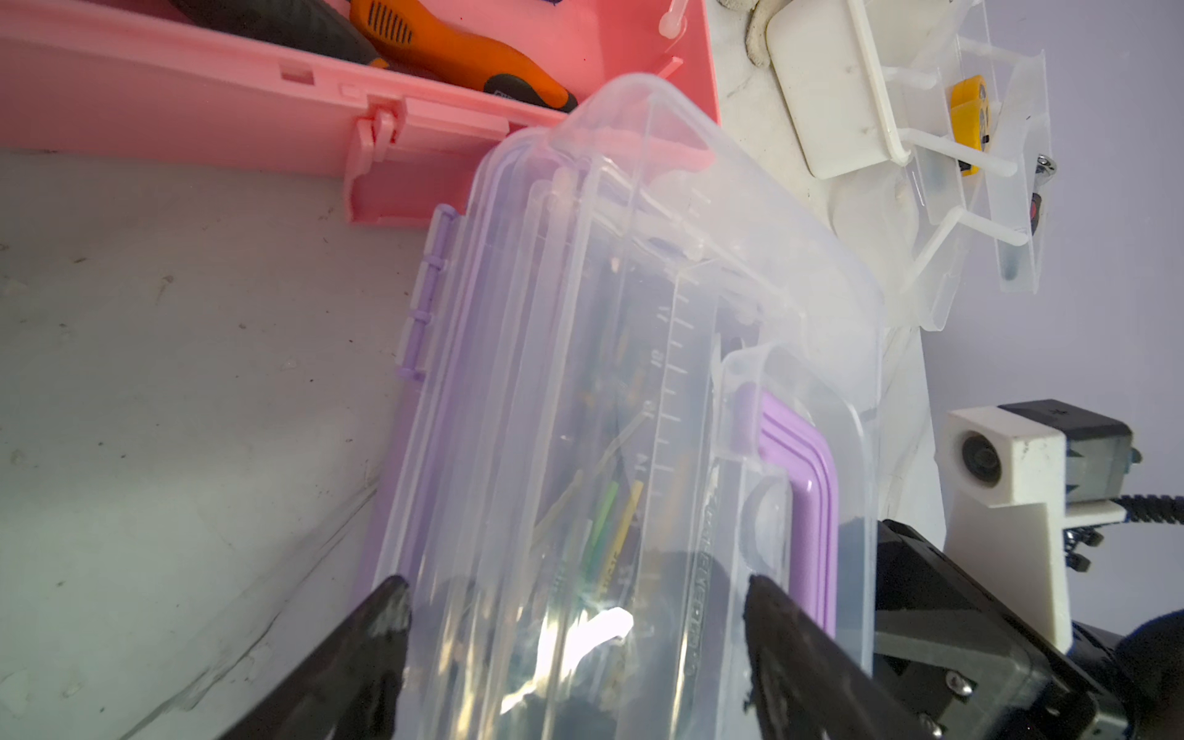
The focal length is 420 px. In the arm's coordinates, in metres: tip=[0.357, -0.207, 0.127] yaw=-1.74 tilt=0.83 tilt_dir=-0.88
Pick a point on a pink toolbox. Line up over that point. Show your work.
Pink toolbox: pixel (121, 81)
Going straight down, the gripper lands at: (442, 513)
Offset right in the image ≈ -0.095 m
Offset up in the image ≈ 0.112 m
Image right, in the arm's axes = (cos(yaw), sin(yaw)) = (cos(-1.74), sin(-1.74)) = (-0.168, -0.986)
Image up, in the arm's axes = (-sin(yaw), cos(yaw)) = (0.986, -0.168)
Move = offset right * image right + offset up * image up = -0.095 * (-0.168, -0.986) + 0.112 * (0.986, -0.168) = (0.126, 0.075) m
Target = tip + move = (0.357, -0.207) + (0.126, 0.075) = (0.483, -0.132) m
Distance to move = sqrt(0.126^2 + 0.075^2) = 0.147 m
Lined up before the move (within 0.02 m)? 0.147 >= 0.02, so no
